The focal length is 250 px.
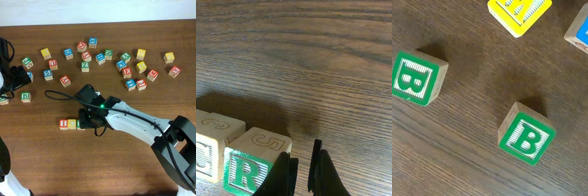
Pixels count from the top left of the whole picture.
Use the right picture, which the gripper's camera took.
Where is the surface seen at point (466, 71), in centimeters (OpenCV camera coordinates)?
(-1.9, -2.1, 19.3)

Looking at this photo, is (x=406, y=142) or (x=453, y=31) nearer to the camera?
(x=453, y=31)

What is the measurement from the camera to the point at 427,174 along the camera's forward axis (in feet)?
0.697

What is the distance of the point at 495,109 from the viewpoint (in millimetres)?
198

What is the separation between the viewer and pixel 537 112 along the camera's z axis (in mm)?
197

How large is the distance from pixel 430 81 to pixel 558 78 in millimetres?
97

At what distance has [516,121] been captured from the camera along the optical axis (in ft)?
0.547

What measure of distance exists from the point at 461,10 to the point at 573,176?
0.534 feet

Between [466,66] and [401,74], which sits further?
[466,66]

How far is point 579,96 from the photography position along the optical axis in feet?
0.632

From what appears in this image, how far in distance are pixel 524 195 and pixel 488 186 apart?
3.1 centimetres

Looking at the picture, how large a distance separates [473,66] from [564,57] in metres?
0.071

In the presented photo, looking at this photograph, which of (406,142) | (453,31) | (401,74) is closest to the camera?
(401,74)

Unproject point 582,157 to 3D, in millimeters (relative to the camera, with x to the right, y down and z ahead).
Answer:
(76, 49, 203)

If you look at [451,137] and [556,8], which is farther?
[451,137]

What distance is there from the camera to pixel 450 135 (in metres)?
0.204

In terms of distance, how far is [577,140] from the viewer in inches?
7.88

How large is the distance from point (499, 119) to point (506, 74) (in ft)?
0.120

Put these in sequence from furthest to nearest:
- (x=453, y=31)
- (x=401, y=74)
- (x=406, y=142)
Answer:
(x=406, y=142), (x=453, y=31), (x=401, y=74)

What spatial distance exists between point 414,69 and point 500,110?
7.4 centimetres

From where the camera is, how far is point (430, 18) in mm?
185

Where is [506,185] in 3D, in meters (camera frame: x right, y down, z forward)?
(0.014, 0.075, 0.211)

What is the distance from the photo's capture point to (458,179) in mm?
212
